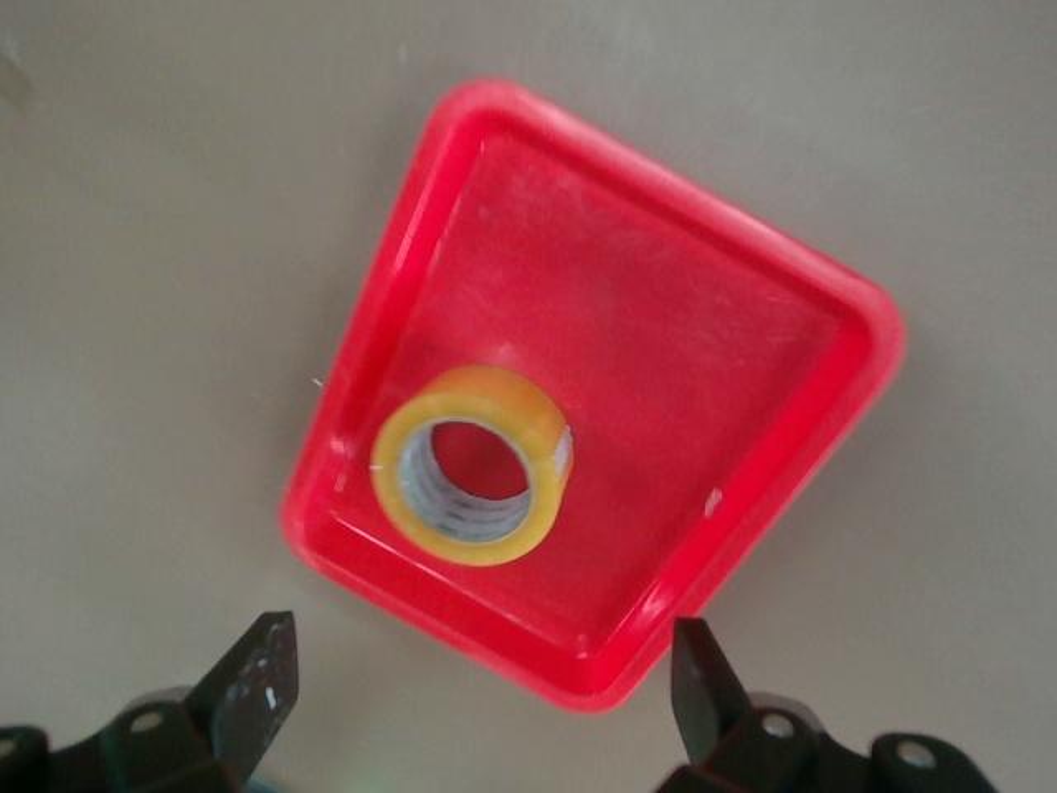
tray pixel = column 727, row 379
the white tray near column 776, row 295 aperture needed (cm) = not in the image
tape pixel = column 398, row 483
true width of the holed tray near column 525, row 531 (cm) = holed tray not found
